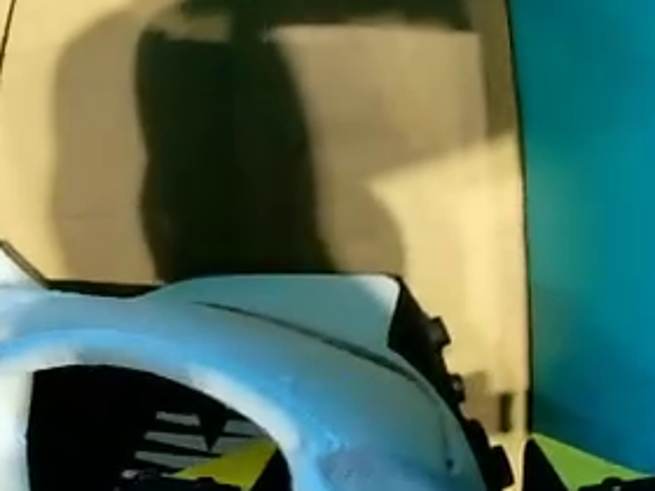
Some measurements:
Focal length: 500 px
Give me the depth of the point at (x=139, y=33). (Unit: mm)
Roughly 167 millimeters

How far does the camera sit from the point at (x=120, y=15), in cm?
Roughly 16.7 centimeters

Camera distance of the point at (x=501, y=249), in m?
Roughly 0.162 meters

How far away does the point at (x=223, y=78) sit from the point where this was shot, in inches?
Roughly 6.5 inches

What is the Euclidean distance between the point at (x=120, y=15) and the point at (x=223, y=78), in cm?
Roughly 5.5 centimeters

